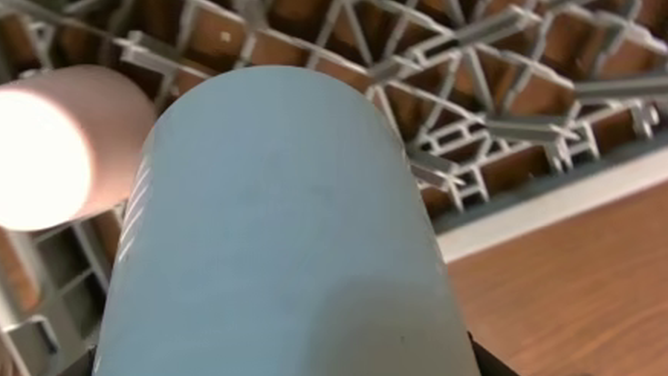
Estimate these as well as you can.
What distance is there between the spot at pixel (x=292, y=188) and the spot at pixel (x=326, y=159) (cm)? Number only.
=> 1.1
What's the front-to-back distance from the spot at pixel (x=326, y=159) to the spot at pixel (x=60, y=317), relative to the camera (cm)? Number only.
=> 14.9
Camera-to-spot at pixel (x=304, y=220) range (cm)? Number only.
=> 8.1
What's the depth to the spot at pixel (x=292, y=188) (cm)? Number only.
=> 8.6
